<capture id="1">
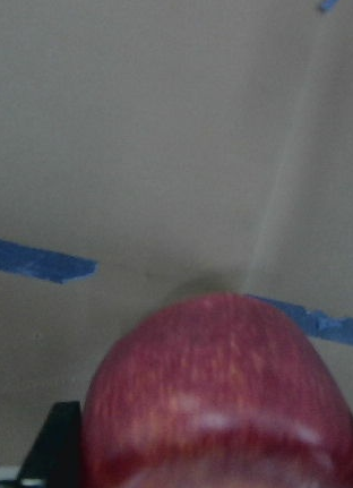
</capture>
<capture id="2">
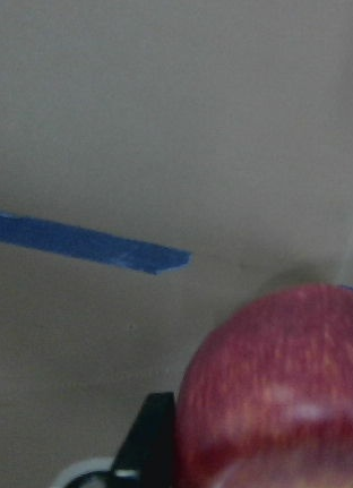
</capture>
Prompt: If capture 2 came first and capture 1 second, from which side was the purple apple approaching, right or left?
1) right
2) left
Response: 1

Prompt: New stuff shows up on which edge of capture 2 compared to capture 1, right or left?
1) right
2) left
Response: 2

